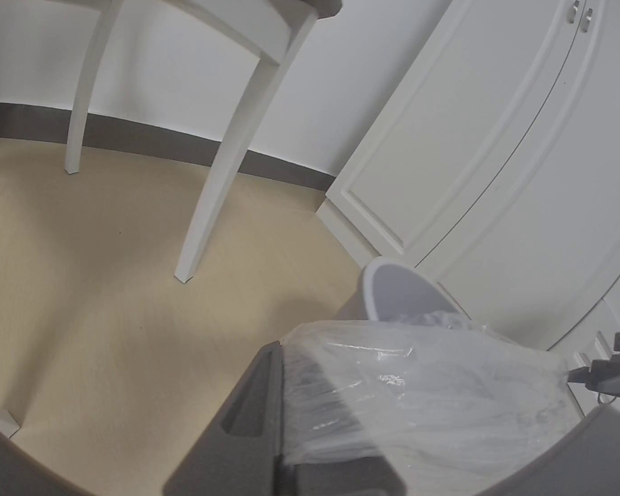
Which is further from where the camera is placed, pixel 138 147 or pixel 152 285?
pixel 138 147

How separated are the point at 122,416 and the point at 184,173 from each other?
1.968 feet

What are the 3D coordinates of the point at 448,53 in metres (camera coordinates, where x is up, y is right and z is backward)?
(0.552, 0.428, -0.492)

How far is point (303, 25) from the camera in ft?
0.556

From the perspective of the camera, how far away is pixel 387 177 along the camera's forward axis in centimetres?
67.2

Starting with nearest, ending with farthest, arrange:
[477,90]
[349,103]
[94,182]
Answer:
[94,182] → [477,90] → [349,103]

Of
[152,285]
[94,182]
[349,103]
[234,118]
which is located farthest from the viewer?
[349,103]

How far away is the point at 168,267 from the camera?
35.8 cm

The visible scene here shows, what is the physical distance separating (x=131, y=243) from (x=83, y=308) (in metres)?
0.149

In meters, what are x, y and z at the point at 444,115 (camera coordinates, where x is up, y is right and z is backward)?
(0.353, 0.382, -0.539)

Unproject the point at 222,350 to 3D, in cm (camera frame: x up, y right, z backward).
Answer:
(-15.8, -12.9, -32.2)

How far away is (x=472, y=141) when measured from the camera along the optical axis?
1.652ft

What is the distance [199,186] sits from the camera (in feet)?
1.914

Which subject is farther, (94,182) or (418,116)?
(418,116)

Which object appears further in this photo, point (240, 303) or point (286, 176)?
point (286, 176)

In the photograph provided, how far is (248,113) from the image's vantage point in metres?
0.225

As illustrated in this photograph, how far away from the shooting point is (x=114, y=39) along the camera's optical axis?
0.278m

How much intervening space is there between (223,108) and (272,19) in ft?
1.837

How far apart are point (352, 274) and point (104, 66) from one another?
87.7cm

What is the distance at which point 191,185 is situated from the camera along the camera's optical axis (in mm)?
564

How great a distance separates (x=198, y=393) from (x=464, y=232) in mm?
652

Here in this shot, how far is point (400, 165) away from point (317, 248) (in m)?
0.351

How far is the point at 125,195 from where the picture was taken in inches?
15.65
